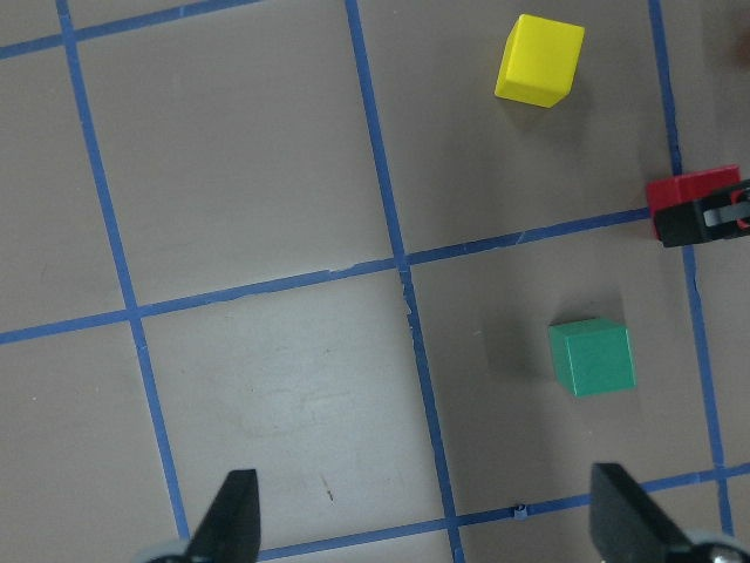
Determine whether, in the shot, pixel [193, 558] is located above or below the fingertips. below
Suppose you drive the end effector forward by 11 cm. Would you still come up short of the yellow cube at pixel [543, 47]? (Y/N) Y
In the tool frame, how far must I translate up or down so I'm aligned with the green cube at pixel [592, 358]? down 1.2 in
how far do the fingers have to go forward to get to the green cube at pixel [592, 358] 10.3 in
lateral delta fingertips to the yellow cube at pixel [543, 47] right 4.2 in
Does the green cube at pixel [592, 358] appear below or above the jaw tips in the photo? above
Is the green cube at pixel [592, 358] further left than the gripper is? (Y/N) N
